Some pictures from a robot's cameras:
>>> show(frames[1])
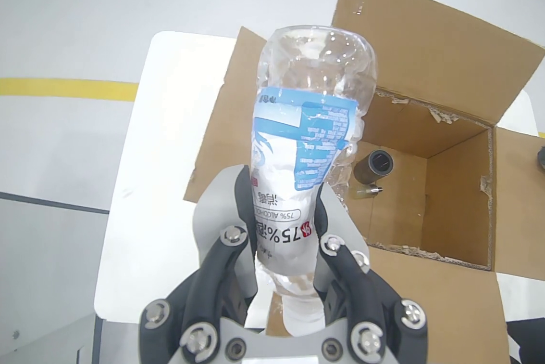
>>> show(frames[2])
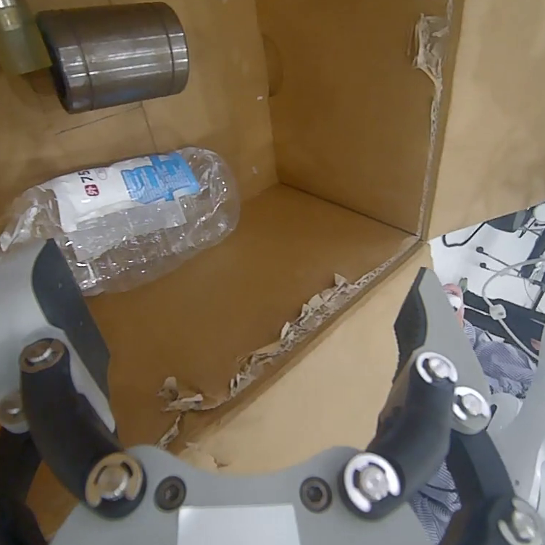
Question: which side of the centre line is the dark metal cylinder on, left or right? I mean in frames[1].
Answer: right

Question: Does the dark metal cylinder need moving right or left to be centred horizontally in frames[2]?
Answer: right

